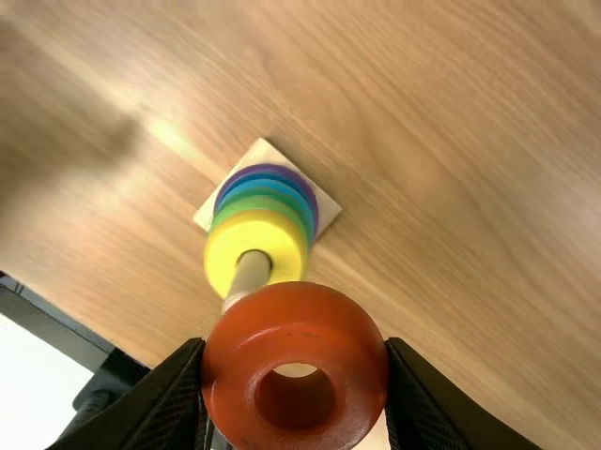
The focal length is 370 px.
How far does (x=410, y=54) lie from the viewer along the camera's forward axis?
0.914 feet

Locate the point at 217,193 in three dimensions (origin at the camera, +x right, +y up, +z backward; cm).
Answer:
(-6.0, 2.6, -28.3)

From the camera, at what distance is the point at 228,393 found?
83 millimetres

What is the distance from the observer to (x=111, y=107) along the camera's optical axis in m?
0.28

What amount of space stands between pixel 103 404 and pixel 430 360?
30.0 centimetres

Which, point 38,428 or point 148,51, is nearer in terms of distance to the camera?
point 148,51

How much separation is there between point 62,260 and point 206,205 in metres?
0.14

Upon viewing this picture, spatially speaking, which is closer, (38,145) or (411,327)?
(38,145)

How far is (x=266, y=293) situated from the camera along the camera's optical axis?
3.54 inches

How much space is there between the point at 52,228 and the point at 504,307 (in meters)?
0.40

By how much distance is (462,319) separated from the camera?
333 millimetres

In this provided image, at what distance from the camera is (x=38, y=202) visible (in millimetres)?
293

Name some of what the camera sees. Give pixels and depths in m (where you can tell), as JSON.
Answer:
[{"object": "peg", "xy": [249, 276], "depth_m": 0.149}, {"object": "orange ring", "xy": [295, 323]}]

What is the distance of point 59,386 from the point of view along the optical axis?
337 mm

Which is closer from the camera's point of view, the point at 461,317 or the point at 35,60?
the point at 35,60

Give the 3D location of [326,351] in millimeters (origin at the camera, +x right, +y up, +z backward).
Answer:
(7, -28, -81)

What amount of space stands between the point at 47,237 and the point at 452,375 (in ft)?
1.26

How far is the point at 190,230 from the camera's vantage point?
304mm
